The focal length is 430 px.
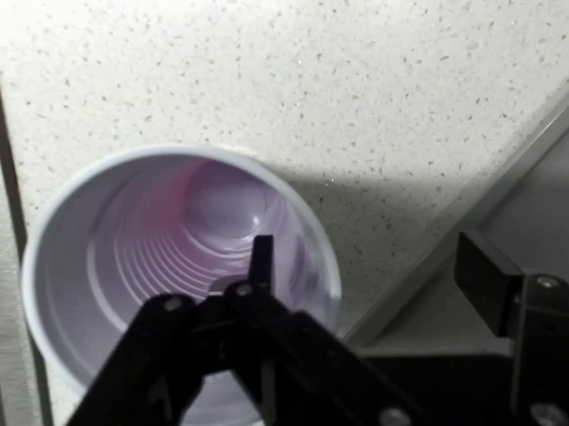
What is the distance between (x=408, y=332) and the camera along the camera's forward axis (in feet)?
0.843

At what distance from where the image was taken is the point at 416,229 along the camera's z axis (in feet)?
0.799

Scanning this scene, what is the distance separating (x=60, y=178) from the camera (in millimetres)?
239

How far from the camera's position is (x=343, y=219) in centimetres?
24.3

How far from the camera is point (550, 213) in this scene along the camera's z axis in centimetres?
23.8

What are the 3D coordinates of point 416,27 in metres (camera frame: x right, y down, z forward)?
(0.067, -0.094, 0.217)

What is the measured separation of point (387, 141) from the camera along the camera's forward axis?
231mm

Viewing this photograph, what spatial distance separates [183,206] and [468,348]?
187mm

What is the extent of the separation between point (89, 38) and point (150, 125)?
5.1 cm

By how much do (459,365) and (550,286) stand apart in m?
0.046

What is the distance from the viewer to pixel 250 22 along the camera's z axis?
0.711 ft

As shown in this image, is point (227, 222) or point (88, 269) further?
point (227, 222)

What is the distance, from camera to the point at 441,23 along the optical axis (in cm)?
21.6

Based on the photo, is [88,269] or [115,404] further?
[88,269]

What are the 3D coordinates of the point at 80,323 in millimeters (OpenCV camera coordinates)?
(-68, 37, 145)

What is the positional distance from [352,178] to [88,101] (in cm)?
14.6

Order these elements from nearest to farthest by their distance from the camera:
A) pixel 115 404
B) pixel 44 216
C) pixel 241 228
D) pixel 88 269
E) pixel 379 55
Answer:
pixel 115 404 < pixel 44 216 < pixel 88 269 < pixel 379 55 < pixel 241 228

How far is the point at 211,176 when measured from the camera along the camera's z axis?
23.0 cm

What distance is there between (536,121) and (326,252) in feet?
0.565

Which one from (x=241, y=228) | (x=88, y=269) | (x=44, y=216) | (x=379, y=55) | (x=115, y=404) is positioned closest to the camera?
(x=115, y=404)

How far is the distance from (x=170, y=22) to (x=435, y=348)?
23.5 cm

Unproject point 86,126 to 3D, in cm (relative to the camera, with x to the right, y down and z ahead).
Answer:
(-10.5, -4.6, 23.1)

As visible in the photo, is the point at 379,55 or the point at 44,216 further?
the point at 379,55
